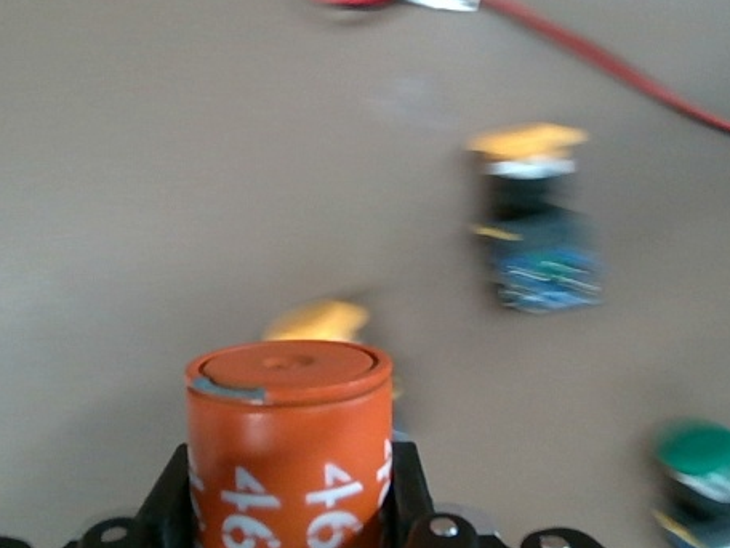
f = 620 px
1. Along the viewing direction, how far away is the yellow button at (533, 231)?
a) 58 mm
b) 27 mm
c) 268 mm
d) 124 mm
c
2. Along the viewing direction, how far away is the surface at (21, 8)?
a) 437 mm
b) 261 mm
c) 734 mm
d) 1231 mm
b
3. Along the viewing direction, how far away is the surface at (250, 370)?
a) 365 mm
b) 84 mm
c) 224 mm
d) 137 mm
d
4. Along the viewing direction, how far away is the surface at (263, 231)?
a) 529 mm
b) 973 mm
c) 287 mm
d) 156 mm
c
